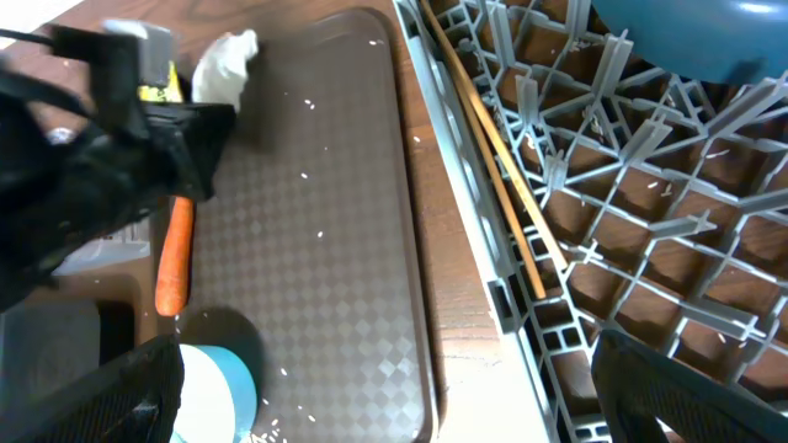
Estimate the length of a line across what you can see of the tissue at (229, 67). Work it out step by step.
Real size ≈ 5.1 cm
Edges: (200, 59), (247, 73)
Apparent size = sqrt((247 - 200)^2 + (73 - 59)^2) = 49 px
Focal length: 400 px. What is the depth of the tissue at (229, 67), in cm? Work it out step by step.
Distance = focal length * real size / apparent size = 400 * 5.1 / 49 = 41.6 cm
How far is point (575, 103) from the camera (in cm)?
29.4
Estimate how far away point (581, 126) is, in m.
0.285
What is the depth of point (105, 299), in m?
0.472
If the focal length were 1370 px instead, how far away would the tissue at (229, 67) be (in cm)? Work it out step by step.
Distance = focal length * real size / apparent size = 1370 * 5.1 / 49 = 142.6 cm
